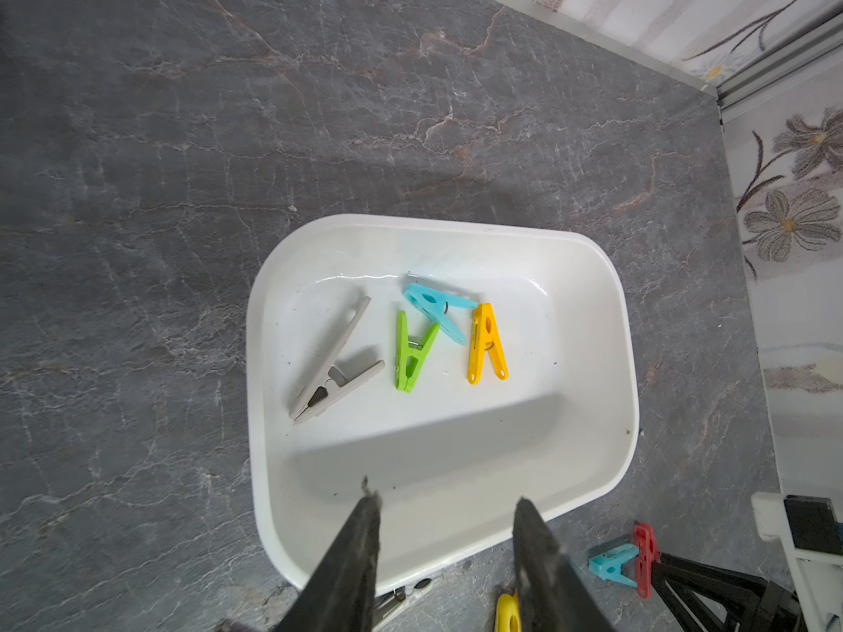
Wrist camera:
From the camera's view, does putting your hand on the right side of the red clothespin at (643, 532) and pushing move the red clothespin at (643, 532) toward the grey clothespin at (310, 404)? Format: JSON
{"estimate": "yes"}

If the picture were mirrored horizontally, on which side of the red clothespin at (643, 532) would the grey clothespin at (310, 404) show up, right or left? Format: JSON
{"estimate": "right"}

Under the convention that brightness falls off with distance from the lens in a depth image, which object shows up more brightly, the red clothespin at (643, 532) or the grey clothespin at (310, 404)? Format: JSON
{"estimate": "the grey clothespin"}

